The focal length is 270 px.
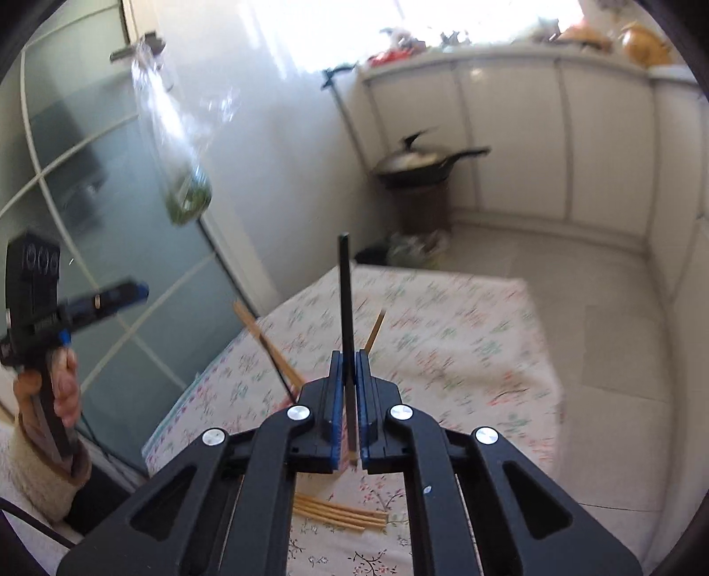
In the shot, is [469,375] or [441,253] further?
[441,253]

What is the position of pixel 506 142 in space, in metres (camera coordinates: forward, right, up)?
(0.780, 0.585, 0.564)

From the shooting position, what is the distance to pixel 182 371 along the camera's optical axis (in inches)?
19.99

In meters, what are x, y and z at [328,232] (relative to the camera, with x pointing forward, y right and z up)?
(0.949, -0.075, 0.215)

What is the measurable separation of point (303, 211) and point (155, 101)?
57.9 cm

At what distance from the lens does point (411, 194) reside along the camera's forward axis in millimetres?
905

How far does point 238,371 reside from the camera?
0.50 meters

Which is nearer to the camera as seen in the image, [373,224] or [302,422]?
[302,422]

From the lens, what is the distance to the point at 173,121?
1.027 ft

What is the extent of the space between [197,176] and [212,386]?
0.40 meters

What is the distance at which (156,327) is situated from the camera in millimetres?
451

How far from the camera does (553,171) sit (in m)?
0.73

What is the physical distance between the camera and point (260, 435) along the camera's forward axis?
68 millimetres

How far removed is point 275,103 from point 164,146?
0.48m

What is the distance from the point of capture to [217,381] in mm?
490

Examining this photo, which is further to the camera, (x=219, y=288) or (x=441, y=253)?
(x=441, y=253)

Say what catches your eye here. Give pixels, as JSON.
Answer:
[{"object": "black chopstick", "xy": [346, 301]}]

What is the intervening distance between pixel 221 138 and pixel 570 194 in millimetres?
1184
